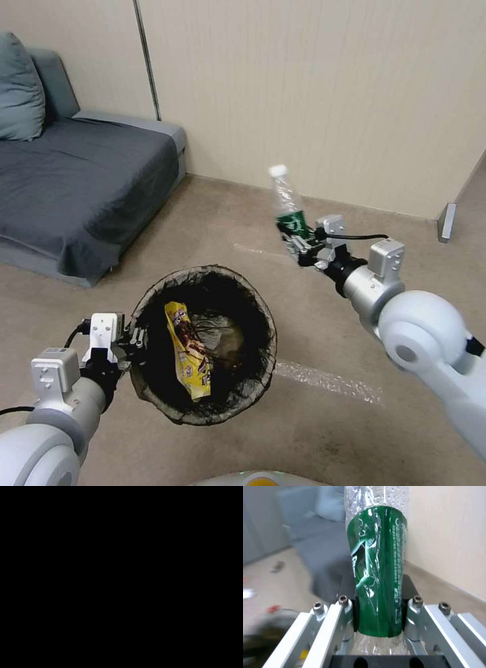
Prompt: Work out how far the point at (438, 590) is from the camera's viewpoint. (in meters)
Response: 0.765 m

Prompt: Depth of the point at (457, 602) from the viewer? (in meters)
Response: 0.672 m

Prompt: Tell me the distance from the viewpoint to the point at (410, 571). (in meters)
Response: 0.958 m

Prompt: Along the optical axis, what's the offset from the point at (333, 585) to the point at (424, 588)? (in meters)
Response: 0.262 m

